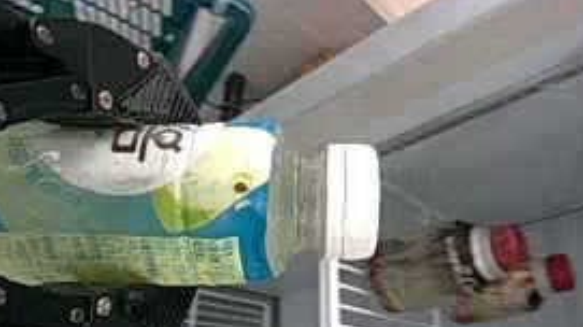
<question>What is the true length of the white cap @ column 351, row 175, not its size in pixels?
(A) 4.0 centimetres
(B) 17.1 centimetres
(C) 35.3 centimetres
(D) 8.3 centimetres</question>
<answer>(A)</answer>
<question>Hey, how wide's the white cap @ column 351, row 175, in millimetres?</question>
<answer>18 millimetres</answer>
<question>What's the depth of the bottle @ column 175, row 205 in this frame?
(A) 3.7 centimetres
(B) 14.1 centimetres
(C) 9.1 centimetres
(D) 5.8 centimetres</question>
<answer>(B)</answer>
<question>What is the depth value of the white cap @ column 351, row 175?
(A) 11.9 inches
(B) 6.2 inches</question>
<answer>(B)</answer>
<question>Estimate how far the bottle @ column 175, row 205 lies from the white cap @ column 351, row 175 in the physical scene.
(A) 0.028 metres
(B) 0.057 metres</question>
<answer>(B)</answer>
